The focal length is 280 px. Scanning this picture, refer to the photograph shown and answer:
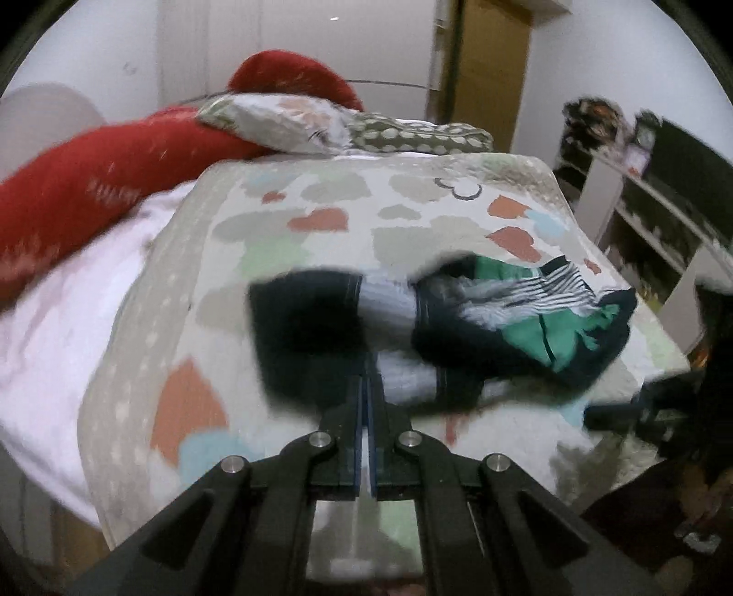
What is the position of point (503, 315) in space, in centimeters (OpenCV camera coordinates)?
(12.9, 0.7, 23.8)

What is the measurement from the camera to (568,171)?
159.9 cm

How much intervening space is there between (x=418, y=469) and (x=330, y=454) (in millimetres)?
25

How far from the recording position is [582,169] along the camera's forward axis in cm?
145.4

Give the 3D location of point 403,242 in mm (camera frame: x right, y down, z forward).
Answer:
(52, -86, 362)

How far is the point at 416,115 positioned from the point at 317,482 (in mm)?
2391

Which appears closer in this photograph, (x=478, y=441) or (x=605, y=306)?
(x=478, y=441)

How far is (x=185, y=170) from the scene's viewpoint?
0.50m

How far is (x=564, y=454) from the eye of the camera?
0.17 meters

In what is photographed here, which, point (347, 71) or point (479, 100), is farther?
point (479, 100)

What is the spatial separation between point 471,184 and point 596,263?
309 millimetres

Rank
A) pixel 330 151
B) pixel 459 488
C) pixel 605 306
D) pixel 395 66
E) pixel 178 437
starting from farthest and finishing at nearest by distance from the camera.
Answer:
pixel 395 66
pixel 330 151
pixel 605 306
pixel 178 437
pixel 459 488

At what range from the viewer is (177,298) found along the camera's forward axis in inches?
10.72

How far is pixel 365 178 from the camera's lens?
1.690 feet

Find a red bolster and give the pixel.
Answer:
(91, 183)

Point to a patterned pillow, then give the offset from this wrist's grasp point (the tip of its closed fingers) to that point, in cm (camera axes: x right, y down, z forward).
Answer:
[320,124], offset (-11.7, -53.0, 50.5)

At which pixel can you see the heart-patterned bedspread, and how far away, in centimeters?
[320,220], 40.2 centimeters

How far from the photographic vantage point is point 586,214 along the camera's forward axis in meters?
1.30

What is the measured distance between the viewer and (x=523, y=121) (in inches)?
88.71

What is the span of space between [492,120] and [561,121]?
789 mm
